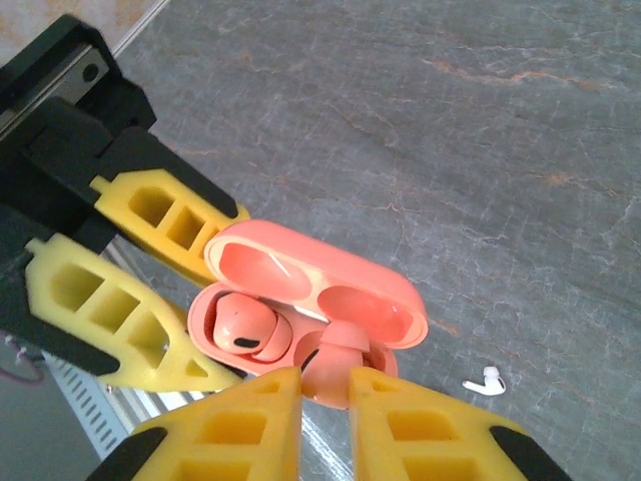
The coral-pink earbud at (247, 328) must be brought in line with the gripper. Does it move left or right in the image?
right
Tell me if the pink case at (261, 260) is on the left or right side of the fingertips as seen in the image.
left
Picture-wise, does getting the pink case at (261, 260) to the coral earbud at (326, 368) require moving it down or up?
down
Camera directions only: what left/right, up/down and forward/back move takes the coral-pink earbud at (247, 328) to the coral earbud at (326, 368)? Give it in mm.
right 21 mm, then down 8 mm, then back 9 mm
